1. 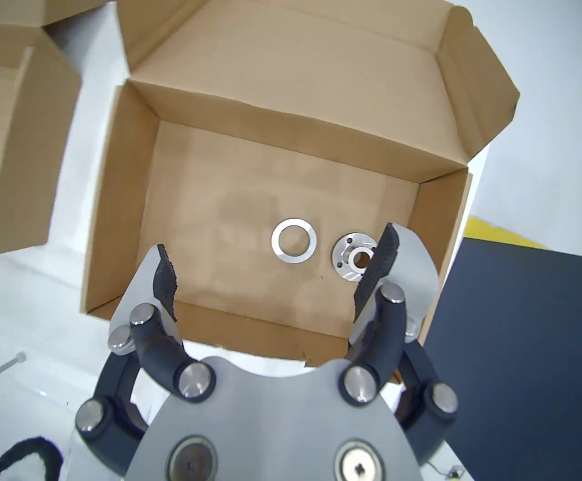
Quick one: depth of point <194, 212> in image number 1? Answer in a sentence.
Point <194, 212> in image number 1 has a depth from the camera of 25.2 cm.
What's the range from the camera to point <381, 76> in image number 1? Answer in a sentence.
Point <381, 76> in image number 1 is at a depth of 21.6 cm.
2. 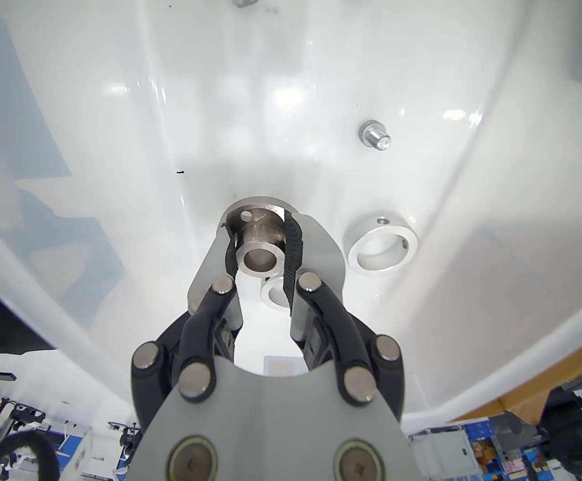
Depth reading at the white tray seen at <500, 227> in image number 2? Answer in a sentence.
The estimated depth of the white tray seen at <500, 227> in image number 2 from the camera is 15.6 cm.
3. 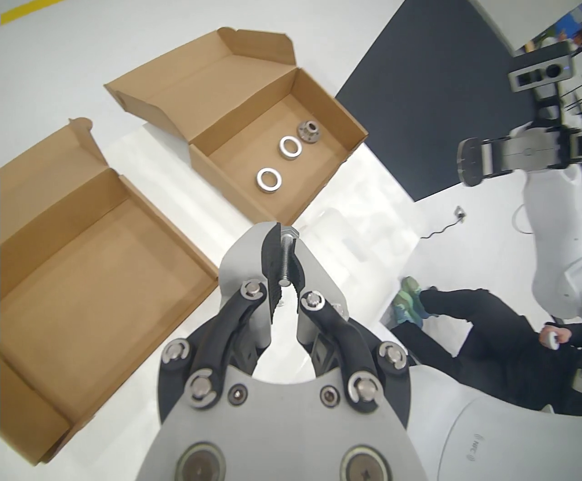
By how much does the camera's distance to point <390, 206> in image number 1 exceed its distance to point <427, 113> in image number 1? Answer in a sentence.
Depth-wise, point <390, 206> in image number 1 exceeds point <427, 113> in image number 1 by 4.8 cm.
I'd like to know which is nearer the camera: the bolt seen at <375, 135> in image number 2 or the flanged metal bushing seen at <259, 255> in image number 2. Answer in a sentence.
The nearer to the camera, of the bolt seen at <375, 135> in image number 2 and the flanged metal bushing seen at <259, 255> in image number 2, is the bolt.
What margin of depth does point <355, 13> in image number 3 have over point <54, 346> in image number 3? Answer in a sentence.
Relative to the camera, point <355, 13> in image number 3 is deeper than point <54, 346> in image number 3 by 175.6 cm.
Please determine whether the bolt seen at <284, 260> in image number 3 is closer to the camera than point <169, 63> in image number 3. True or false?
True
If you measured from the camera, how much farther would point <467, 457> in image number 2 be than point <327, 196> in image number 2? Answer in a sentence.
The front-to-back separation from point <327, 196> in image number 2 back to point <467, 457> in image number 2 is 326.6 cm.
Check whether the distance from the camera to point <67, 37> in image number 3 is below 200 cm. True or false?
True
